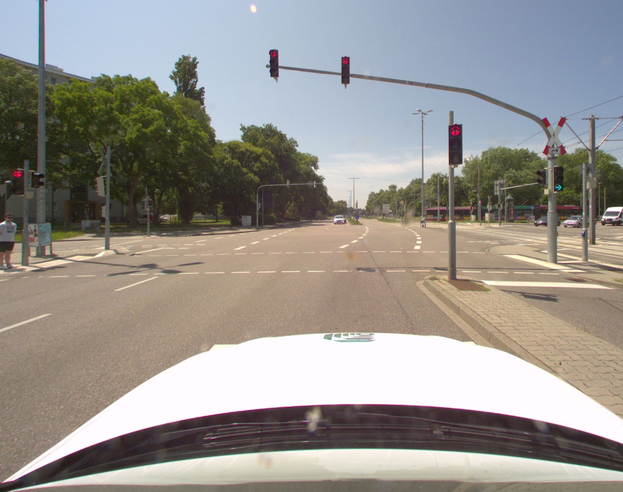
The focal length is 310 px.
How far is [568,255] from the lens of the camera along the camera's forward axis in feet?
37.6

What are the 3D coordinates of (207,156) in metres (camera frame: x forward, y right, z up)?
(36.49, -11.68, 10.28)

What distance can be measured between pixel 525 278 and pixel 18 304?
10453 mm

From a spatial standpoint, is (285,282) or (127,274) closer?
(285,282)

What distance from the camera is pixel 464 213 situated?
216 ft

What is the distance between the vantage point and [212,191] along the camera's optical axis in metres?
46.8

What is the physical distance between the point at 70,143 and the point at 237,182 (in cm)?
1659

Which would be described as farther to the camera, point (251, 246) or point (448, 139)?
point (251, 246)

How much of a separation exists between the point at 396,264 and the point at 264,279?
3.99m

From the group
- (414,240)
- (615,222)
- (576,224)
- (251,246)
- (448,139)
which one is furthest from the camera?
(615,222)

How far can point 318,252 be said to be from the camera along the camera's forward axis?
12671 millimetres

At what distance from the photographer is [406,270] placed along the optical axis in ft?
26.7

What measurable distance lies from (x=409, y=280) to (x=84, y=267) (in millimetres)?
10240

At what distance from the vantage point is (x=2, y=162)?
107 feet

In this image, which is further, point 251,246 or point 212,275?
point 251,246

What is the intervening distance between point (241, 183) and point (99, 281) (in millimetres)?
31678

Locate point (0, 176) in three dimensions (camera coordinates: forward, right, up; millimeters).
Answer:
(37789, -33941, 7742)

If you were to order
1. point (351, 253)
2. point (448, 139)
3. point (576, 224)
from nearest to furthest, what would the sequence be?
point (448, 139) → point (351, 253) → point (576, 224)

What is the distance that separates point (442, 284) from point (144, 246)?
1631 cm

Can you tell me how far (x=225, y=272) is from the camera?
8932 millimetres

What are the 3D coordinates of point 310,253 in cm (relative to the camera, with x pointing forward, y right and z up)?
(1217, 0, -27)

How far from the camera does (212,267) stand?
972cm

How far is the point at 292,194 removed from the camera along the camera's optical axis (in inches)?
2740
